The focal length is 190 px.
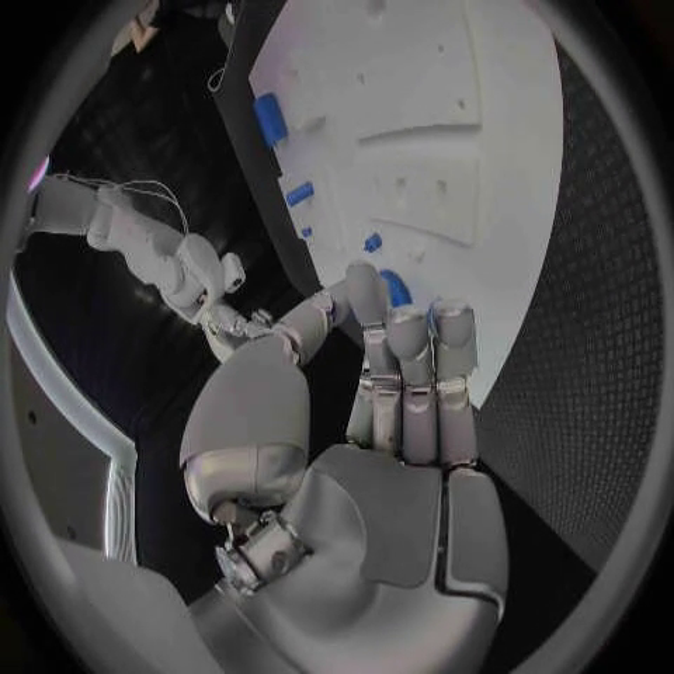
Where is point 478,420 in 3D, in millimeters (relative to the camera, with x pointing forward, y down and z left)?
(205, 87, -180)

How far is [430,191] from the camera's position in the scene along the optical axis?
115 millimetres

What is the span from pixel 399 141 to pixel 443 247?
0.253 feet

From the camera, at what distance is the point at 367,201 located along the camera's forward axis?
0.18 m

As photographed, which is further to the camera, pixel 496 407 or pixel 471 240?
pixel 496 407

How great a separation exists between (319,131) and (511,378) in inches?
11.41

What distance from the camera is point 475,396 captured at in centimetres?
19.2

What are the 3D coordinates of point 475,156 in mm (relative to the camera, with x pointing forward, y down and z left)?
(85, -93, -87)

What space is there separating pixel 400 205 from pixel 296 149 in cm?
18.3

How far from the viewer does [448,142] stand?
8.9 cm

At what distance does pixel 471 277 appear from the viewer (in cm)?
13.1

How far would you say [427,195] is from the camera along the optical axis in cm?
11.9

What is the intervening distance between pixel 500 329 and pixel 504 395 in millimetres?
73

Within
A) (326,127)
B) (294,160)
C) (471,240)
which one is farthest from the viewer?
(294,160)

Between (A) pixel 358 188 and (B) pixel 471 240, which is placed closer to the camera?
(B) pixel 471 240

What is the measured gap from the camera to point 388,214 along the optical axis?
0.16 m

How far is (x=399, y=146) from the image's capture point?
4.69 inches

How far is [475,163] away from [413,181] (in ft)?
0.16

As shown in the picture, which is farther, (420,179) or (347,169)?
(347,169)

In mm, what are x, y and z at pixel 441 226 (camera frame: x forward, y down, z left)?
(124, -66, -76)

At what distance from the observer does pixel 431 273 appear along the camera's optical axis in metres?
0.16

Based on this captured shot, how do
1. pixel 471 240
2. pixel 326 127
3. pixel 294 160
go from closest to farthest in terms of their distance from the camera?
pixel 471 240, pixel 326 127, pixel 294 160
